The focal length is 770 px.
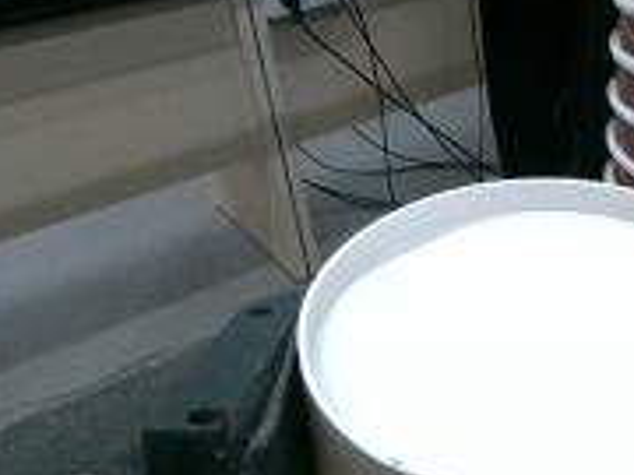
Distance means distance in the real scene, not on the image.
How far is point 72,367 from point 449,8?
1074 millimetres

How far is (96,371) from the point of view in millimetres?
1649

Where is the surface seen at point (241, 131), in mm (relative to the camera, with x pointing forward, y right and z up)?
(1561, -137, 203)

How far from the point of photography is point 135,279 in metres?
1.923

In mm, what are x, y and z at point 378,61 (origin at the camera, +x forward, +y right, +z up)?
(1569, 129, 353)

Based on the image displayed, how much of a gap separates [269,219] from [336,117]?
305 mm

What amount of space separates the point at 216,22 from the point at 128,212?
2.958 ft

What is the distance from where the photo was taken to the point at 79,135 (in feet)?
4.686

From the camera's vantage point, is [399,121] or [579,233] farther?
[399,121]

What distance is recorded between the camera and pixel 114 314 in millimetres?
1810

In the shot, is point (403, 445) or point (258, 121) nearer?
point (403, 445)

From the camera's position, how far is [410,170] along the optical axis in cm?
203.7

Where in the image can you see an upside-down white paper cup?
[547, 346]

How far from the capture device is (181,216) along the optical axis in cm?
217.1

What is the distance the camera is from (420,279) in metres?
0.097

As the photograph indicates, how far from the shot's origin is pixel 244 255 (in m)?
1.927

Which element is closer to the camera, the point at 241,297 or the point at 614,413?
the point at 614,413

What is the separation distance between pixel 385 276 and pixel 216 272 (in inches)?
70.96
